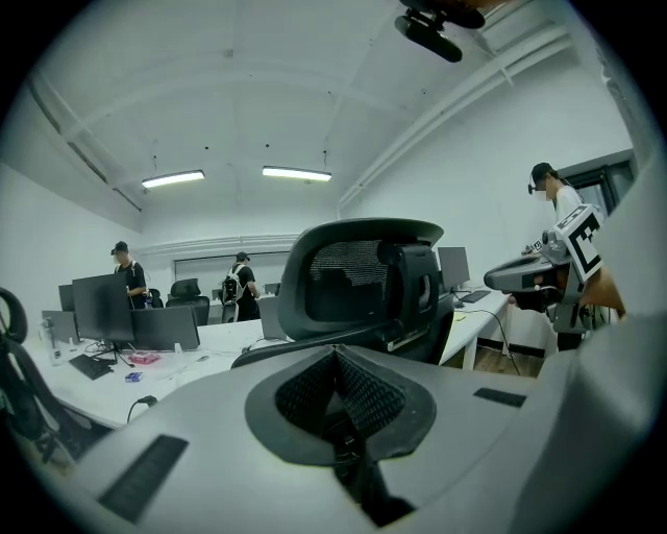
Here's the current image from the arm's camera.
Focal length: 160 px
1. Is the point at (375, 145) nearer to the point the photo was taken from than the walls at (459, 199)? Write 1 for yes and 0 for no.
0
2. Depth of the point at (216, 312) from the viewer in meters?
Around 2.64 m.
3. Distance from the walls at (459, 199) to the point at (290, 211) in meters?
Around 3.37 m.
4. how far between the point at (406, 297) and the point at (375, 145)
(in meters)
Around 3.47 m.
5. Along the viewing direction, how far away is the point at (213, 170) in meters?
Around 2.43 m.
